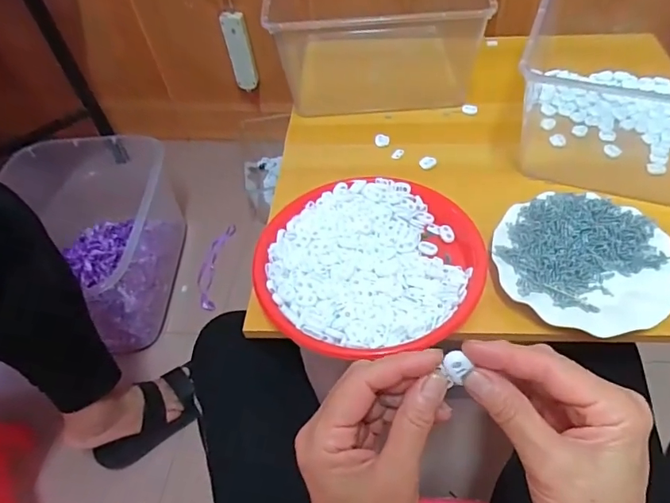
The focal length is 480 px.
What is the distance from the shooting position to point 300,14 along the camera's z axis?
110.2 cm

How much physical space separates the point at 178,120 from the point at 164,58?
171 millimetres

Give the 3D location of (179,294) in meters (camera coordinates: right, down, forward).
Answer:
(-0.350, 0.099, 1.120)

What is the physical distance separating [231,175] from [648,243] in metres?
1.158

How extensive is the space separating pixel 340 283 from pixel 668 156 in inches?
17.47

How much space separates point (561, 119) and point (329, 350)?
18.16 inches

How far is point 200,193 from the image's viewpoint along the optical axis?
138.1 cm

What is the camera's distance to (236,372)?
48.7cm

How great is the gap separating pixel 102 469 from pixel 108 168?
83.2cm

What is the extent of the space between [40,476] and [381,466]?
0.837m

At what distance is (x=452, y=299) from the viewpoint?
47.5 cm

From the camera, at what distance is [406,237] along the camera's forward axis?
1.739 ft

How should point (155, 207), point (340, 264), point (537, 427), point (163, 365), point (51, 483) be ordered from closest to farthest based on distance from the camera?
point (537, 427)
point (340, 264)
point (51, 483)
point (163, 365)
point (155, 207)

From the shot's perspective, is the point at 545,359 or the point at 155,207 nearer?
the point at 545,359

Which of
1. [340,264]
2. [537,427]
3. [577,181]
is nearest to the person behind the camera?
[537,427]

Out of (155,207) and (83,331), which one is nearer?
(83,331)

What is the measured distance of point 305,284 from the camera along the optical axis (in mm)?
482

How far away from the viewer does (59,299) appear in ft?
2.314

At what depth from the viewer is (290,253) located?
0.510 m

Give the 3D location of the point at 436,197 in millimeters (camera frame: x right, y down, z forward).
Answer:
(120, -63, 562)

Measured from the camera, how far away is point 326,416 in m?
0.243

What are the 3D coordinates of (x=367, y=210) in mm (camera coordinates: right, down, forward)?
(37, -46, 541)

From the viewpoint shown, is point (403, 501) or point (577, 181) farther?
point (577, 181)
